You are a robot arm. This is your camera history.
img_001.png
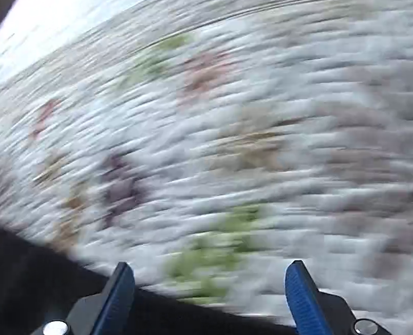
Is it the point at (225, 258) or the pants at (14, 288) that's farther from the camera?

The pants at (14, 288).

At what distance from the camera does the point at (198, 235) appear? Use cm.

23.6 cm.

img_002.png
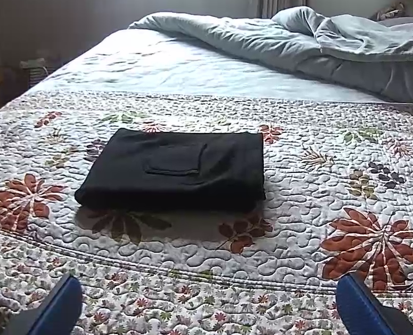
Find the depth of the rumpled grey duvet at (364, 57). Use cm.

96.1 cm.

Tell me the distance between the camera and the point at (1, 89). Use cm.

236.2 cm.

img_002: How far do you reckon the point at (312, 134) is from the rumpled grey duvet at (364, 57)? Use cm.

48.1 cm.

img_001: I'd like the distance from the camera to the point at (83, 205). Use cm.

30.3 cm.

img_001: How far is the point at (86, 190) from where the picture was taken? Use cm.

31.0 cm.

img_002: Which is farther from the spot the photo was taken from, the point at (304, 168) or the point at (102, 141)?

The point at (102, 141).

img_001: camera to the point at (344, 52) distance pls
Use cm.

25.1 cm.

